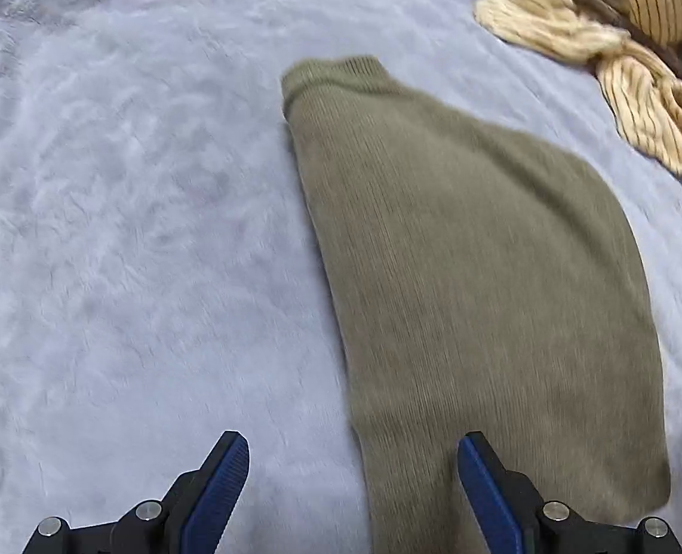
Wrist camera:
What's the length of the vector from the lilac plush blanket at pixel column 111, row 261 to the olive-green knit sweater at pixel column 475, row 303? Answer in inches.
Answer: 8 inches
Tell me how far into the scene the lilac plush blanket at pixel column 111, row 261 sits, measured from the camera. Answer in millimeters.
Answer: 188 millimeters
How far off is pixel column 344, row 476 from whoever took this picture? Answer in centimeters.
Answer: 16 centimeters
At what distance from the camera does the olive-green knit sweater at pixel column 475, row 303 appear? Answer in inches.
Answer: 6 inches
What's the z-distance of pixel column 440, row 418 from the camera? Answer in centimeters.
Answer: 13 centimeters
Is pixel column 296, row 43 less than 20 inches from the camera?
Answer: Yes
